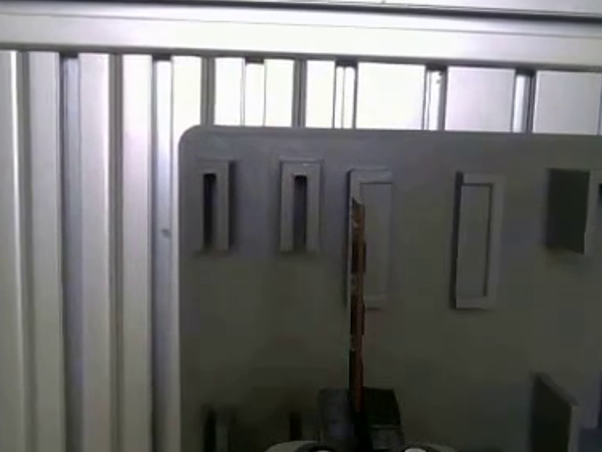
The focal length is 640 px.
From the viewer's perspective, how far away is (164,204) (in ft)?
0.913

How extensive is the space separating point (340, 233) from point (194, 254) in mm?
63

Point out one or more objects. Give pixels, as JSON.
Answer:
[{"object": "ram", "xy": [357, 281]}]

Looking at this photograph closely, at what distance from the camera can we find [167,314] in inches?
11.17

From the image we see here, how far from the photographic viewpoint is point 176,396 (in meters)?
0.287

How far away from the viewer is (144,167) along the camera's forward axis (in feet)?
0.906

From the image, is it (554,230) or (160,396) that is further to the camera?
(160,396)

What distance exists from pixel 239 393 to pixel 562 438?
0.138m

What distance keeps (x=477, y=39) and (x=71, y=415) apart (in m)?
0.248

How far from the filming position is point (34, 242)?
0.279 m

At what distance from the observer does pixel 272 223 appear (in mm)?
271

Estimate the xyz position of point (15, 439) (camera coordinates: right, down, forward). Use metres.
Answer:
(-0.132, 0.099, 0.288)

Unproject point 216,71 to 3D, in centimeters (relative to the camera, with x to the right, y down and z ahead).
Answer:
(-3.6, -6.6, 27.2)

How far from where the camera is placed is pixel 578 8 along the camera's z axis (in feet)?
0.894

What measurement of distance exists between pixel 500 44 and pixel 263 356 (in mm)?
171

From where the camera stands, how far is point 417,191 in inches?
10.67
